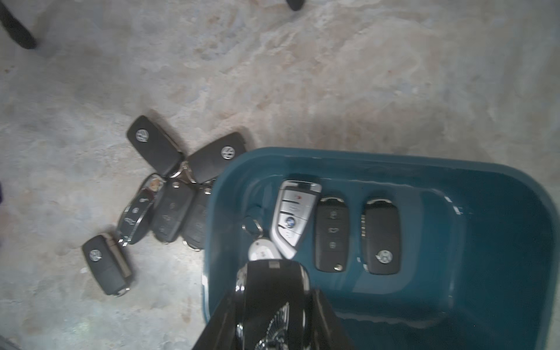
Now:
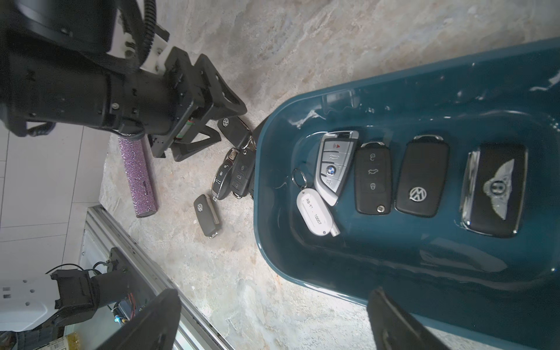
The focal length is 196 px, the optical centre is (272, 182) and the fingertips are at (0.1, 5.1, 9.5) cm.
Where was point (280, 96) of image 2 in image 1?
[226, 117]
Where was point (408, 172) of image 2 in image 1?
[373, 235]
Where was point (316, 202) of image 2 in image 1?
[272, 256]
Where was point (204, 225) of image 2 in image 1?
[103, 280]
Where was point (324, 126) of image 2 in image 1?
[282, 170]
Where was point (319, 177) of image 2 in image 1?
[276, 228]
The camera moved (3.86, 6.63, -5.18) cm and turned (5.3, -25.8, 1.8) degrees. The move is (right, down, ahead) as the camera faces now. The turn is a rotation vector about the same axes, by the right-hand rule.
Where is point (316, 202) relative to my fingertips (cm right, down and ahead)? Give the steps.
In image 1: (272, 256)
Lens distortion: small
Without the rotation = (272, 256) rotated by (-5.3, 25.8, -1.8) degrees = (372, 286)
Disparity in y = 286 − 202 = 84 px
Pixels from centre = 286 − 182 = 104 px
Depth = (focal length × move down − pixels from centre × move ahead) ÷ disparity = (196 × 6.63 − 104 × (-5.18)) ÷ 84 = (1299.48 − (-538.72)) ÷ 84 = 1838.2 ÷ 84 = 21.9 cm
Right of the camera ≈ 4.8 cm
Down from the camera ≈ 2.1 cm
From the fingertips = (right, down, depth) − fingertips = (4.8, 2.1, 21.9) − (0.1, 5.1, 9.5) = (4.7, -3.0, 12.4) cm
If I closed now, would that point be between the fingertips? no
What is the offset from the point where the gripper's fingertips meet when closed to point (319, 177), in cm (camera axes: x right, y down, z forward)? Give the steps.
In image 1: (276, 228)
Lens distortion: small
Without the rotation = (276, 228) rotated by (-5.3, 25.8, -1.8) degrees = (375, 253)
Disparity in y = 253 − 177 = 76 px
Pixels from centre = 253 − 182 = 71 px
Depth = (focal length × move down − pixels from centre × move ahead) ÷ disparity = (196 × 6.63 − 71 × (-5.18)) ÷ 76 = (1299.48 − (-367.78)) ÷ 76 = 1667.26 ÷ 76 = 21.9 cm
Right of the camera = (x − centre x) × depth ÷ focal length = (319 − 272) × 21.9 ÷ 196 = 5.3 cm
Down from the camera = (y − centre y) × depth ÷ focal length = (177 − 182) × 21.9 ÷ 196 = -0.6 cm
From the fingertips = (right, down, depth) − fingertips = (5.3, -0.6, 21.9) − (0.1, 5.1, 9.5) = (5.2, -5.7, 12.4) cm
If I closed now, would that point be between the fingertips? no
